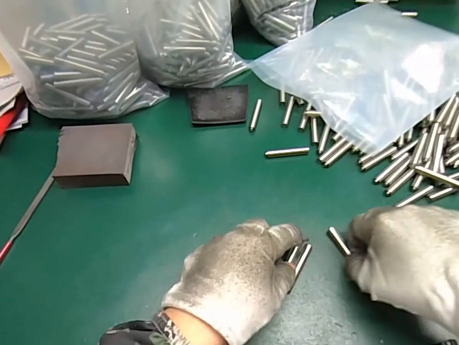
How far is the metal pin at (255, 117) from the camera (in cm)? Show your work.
Edges: (260, 98), (250, 132)
Actual size ≈ 4.3 cm
Size in the image = √((260 − 250)² + (132 − 98)²) = 35 px
Focal length ≈ 330 px
Distance = focal length × actual size / size in the image = 330 × 4.3 / 35 = 40.5 cm
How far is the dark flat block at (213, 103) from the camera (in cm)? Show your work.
Edges: (189, 108), (247, 103)
Actual size ≈ 7.3 cm
Size in the image = √((247 − 189)² + (108 − 103)²) = 58 px
Distance = focal length × actual size / size in the image = 330 × 7.3 / 58 = 41.5 cm
